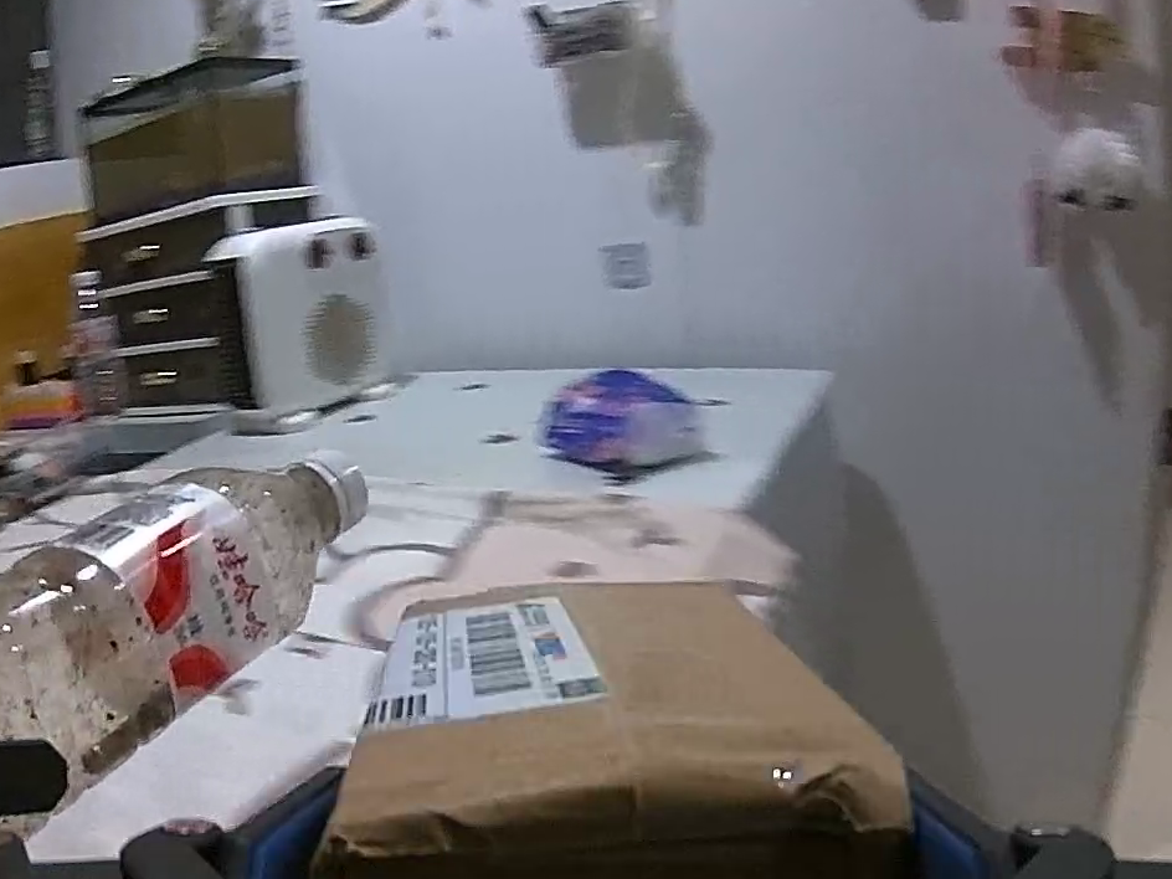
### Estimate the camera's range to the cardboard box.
10.1 cm

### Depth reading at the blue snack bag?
75.0 cm

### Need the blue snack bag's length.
13.9 cm

